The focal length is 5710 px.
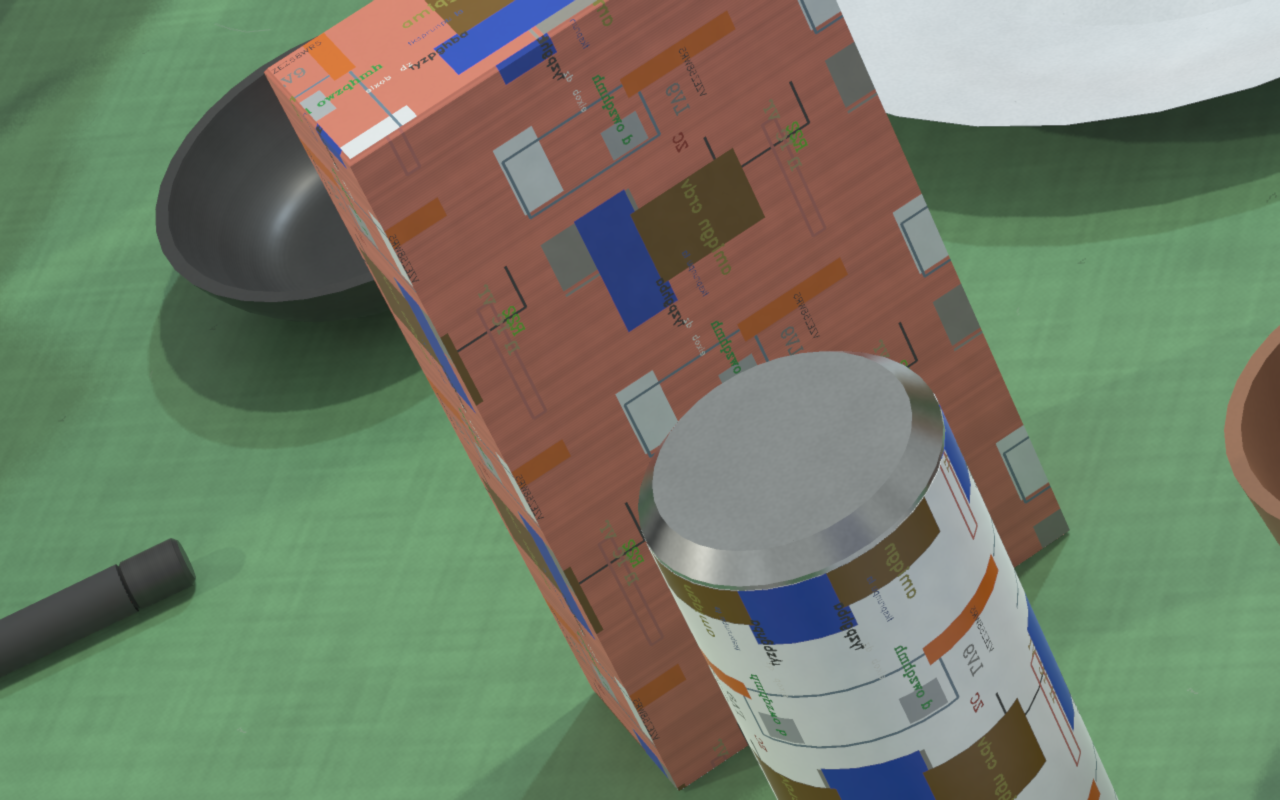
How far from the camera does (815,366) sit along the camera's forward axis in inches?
37.17

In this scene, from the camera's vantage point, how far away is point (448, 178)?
0.987m

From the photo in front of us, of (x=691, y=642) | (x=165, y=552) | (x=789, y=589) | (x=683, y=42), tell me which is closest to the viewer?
(x=789, y=589)

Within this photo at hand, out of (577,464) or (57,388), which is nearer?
(577,464)

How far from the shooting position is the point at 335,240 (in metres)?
1.234

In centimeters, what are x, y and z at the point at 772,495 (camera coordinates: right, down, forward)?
(2.1, 1.5, 92.5)

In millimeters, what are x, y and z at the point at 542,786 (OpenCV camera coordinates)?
(-19, 74, 1095)

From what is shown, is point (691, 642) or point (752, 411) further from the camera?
point (691, 642)

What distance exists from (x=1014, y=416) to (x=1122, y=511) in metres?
0.035

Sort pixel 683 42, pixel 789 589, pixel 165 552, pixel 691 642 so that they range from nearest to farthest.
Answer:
pixel 789 589
pixel 683 42
pixel 691 642
pixel 165 552

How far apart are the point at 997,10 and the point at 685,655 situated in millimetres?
205

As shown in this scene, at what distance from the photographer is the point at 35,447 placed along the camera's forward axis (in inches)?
48.30

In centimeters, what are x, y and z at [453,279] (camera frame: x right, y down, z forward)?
(-3.3, -2.1, 99.8)

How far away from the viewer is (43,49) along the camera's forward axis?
1.333 metres

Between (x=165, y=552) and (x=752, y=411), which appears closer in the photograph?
(x=752, y=411)

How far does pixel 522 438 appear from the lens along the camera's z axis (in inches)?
40.23

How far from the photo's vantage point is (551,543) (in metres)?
1.037

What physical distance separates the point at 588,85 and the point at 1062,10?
9.21 inches

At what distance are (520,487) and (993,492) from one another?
10.2 cm

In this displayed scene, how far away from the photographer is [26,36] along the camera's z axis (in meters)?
1.340

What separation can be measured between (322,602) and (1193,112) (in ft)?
0.670

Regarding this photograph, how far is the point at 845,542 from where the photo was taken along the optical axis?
0.915 m

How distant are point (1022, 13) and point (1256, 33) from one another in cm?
6.3
